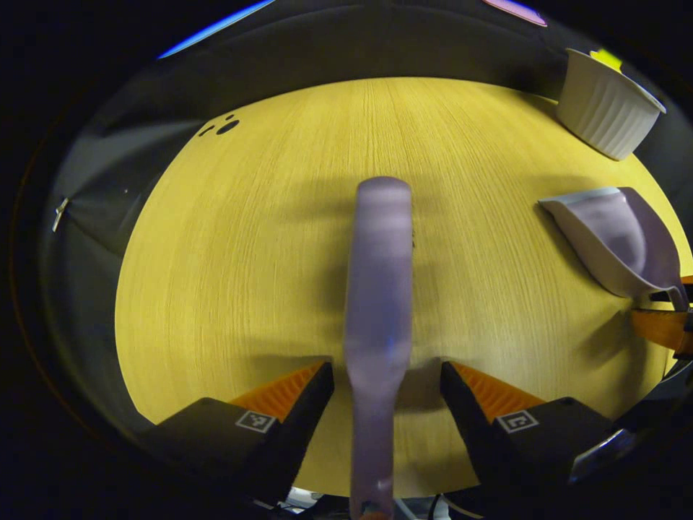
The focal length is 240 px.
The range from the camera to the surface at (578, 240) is 12.0 cm.
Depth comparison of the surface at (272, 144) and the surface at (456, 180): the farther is the surface at (272, 144).
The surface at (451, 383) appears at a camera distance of 10.2 cm.
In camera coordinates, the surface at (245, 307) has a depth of 17.4 cm.
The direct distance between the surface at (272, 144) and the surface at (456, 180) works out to 22.9 cm.
